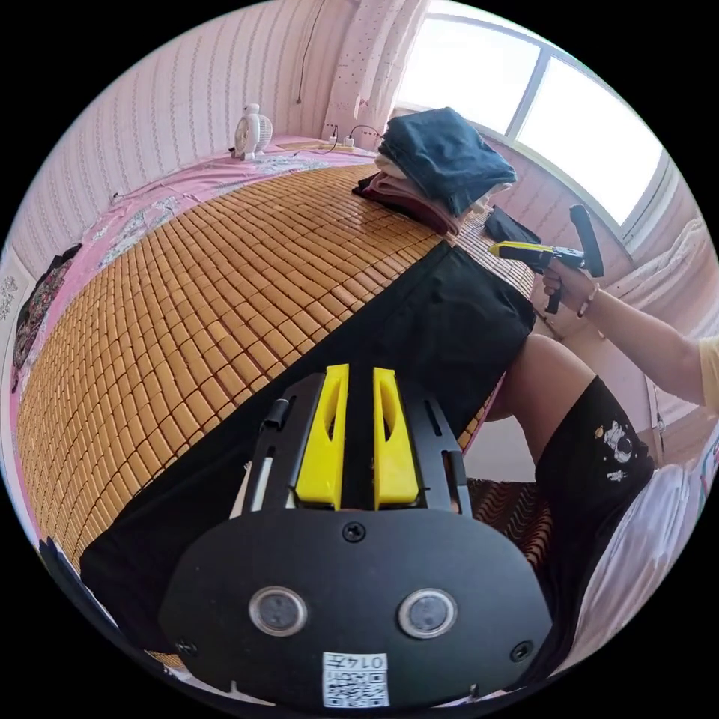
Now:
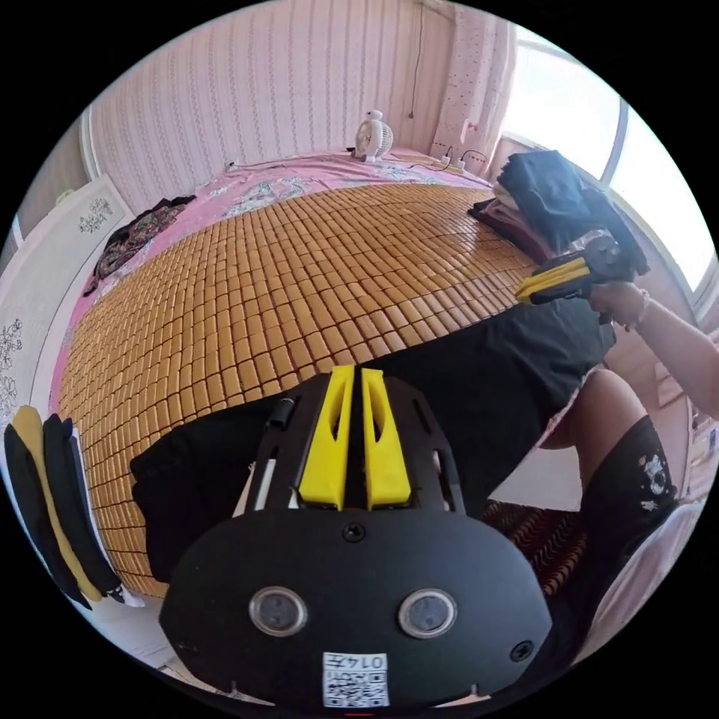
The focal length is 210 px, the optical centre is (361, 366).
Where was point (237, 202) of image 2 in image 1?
[113, 245]
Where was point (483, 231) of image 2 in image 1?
[370, 210]
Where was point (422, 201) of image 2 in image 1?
[299, 191]
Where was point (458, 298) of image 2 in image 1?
[338, 305]
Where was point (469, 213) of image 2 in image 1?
[354, 192]
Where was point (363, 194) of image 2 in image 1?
[233, 200]
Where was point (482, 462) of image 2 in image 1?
hidden
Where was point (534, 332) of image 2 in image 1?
[438, 320]
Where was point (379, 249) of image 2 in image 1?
[243, 267]
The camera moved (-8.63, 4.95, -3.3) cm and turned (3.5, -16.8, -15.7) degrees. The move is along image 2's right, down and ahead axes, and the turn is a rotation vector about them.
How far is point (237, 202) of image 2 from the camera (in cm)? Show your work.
Same point in image 1: (113, 245)
Lens distortion: too large to triangulate
Depth by eye ≈ 52.2 cm
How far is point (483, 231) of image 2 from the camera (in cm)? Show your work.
Same point in image 1: (370, 210)
Lens distortion: too large to triangulate
Depth by eye ≈ 44.0 cm
